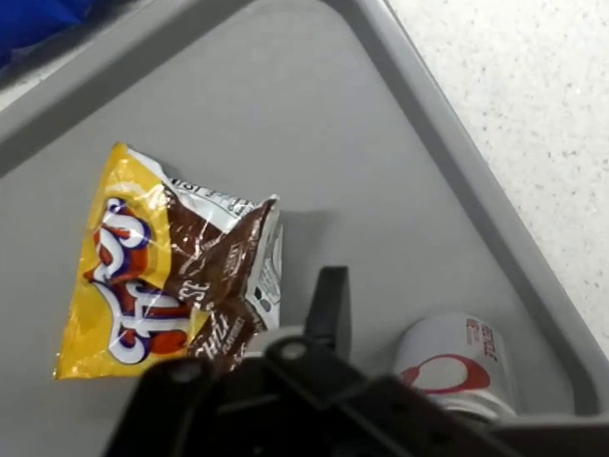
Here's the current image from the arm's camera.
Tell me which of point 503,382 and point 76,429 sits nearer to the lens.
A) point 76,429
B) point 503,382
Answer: B
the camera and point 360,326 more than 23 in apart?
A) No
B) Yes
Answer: A
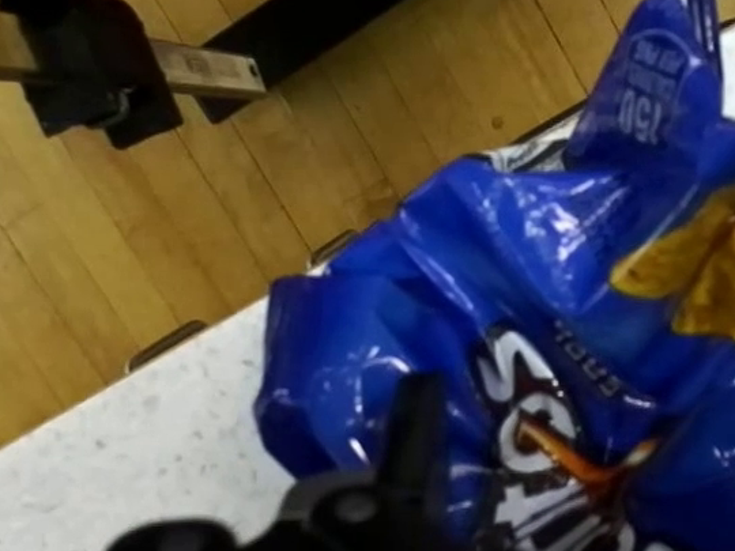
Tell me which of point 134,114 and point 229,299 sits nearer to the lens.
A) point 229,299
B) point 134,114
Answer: B
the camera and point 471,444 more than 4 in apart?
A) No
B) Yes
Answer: B
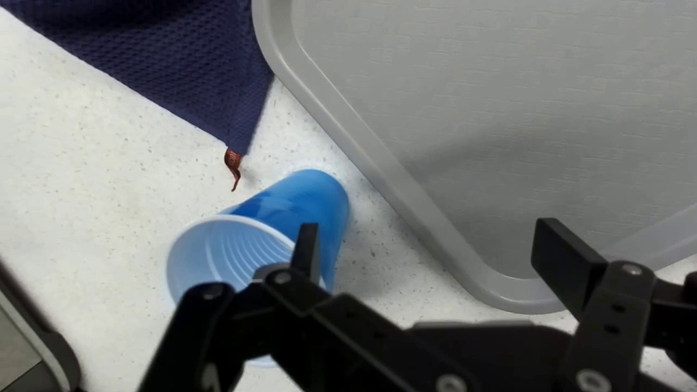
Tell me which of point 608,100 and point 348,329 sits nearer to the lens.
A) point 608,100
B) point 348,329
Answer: B
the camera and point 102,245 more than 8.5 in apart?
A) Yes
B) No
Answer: A
